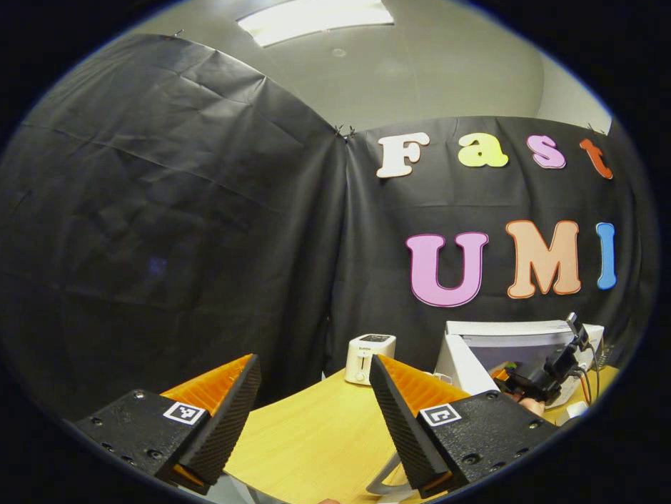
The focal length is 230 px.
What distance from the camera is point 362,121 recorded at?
1231 mm

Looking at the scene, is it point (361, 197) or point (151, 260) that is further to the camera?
point (361, 197)

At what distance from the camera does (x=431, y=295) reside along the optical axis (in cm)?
75.7

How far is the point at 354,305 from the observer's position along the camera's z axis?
34.97 inches

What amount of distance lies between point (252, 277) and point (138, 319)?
0.347m

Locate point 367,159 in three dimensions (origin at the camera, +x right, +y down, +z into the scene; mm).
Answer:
(179, -549, 1108)

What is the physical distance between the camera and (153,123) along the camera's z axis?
36.7 cm

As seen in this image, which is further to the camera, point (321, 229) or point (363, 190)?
point (363, 190)

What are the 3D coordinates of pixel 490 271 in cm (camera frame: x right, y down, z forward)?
(53.5, 7.1, 65.4)

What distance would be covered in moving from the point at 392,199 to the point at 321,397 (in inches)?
34.73

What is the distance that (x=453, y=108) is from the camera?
96.1 cm

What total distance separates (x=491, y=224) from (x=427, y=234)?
0.852 ft

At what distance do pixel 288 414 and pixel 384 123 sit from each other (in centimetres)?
159.1

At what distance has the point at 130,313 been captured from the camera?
0.325m

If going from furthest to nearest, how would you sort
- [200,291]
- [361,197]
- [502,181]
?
[361,197] > [502,181] > [200,291]

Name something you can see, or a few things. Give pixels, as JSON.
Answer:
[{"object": "small white toaster", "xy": [368, 356]}, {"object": "microwave", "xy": [520, 338]}, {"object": "wooden table", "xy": [317, 438]}]

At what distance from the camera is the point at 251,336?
57.8 centimetres

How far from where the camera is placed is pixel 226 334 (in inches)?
20.27
